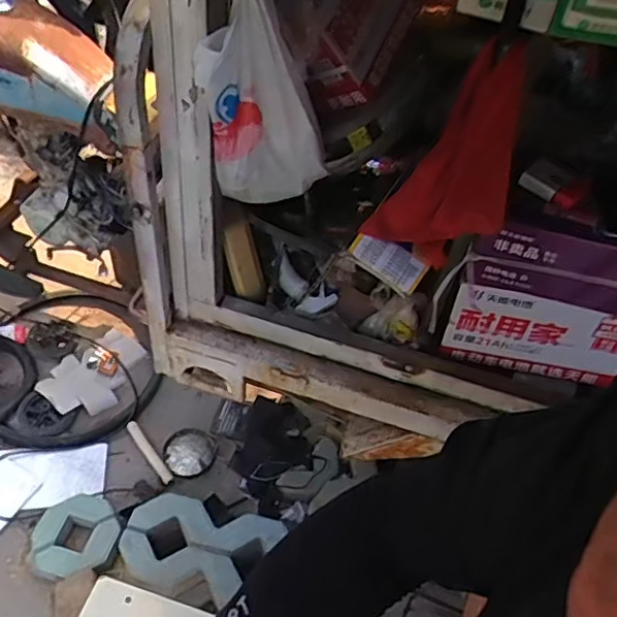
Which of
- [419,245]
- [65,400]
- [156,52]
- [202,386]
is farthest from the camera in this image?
[65,400]

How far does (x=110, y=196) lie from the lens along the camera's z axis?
5.212 feet

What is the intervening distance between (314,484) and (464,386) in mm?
657

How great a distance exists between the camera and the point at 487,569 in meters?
0.34

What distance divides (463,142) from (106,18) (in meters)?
1.15

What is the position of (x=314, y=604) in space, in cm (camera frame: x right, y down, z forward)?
(0.4, 19.7, 39.9)

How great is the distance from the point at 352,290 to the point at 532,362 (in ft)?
1.17

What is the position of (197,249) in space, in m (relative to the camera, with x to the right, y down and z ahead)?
(-0.196, -0.105, 1.058)

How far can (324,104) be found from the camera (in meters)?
1.06

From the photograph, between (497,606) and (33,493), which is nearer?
(497,606)

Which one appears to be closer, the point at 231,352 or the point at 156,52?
the point at 156,52

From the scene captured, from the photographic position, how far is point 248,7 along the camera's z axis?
29.33 inches

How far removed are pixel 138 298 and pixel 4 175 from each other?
1.51m

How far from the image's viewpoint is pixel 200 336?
1.18m

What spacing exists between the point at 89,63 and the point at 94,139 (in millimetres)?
179

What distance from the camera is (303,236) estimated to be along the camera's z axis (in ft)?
3.85

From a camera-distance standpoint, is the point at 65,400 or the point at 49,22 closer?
the point at 49,22

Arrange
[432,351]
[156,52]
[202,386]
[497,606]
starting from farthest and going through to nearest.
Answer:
1. [202,386]
2. [432,351]
3. [156,52]
4. [497,606]

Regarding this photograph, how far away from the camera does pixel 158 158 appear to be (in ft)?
3.07

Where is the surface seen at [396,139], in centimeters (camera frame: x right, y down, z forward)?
(16.6, -31.8, 112.8)

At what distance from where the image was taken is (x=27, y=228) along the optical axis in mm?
1734

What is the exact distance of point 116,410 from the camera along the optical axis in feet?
5.76

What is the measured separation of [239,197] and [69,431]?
3.407 feet
